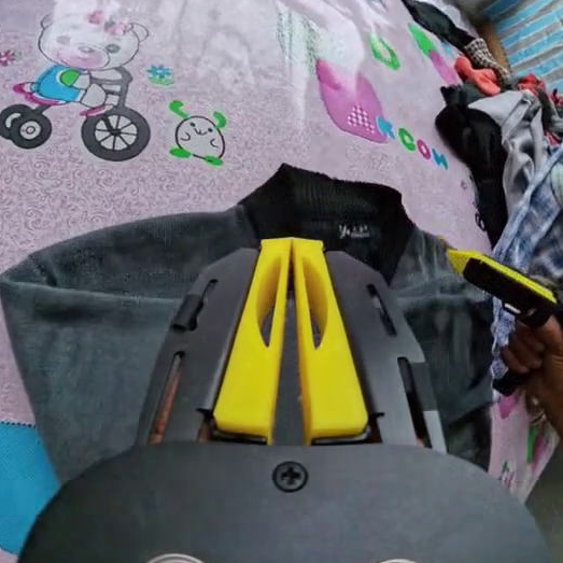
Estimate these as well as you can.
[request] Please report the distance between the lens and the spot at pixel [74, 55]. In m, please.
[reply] 0.223 m.
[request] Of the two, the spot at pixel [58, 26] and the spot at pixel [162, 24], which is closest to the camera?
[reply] The spot at pixel [58, 26].
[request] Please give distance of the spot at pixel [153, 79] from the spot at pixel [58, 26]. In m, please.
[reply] 0.149 m.
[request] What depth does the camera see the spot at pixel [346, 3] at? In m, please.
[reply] 0.513 m.
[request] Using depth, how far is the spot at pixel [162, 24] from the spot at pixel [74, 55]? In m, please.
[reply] 0.126 m.
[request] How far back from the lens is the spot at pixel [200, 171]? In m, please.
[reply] 0.290 m.
